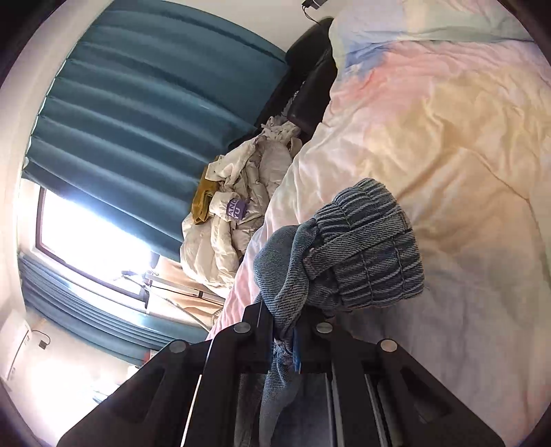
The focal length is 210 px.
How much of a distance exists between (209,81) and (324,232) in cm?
149.4

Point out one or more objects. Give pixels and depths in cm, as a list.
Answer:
- elastic waistband (372, 251): 9.3 cm
- bedspread (448, 138): 19.1 cm

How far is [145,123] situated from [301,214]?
4.269 feet

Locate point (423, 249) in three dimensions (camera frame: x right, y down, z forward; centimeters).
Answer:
(16.9, 2.2, 20.7)

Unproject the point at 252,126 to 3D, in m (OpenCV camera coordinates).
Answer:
(-0.186, -0.695, 1.268)

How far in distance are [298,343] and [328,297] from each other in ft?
0.099

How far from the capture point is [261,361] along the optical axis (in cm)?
6.7

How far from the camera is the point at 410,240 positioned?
0.089m

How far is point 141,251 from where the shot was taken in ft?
4.729

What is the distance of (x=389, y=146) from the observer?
0.892 feet

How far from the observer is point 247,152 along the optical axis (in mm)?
890

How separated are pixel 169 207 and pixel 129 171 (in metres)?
0.394

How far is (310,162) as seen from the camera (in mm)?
433

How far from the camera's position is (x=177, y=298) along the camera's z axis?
1.377m

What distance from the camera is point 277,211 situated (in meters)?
0.476

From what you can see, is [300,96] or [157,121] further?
[157,121]

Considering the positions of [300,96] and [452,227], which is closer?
[452,227]

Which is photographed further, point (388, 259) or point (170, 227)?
point (170, 227)
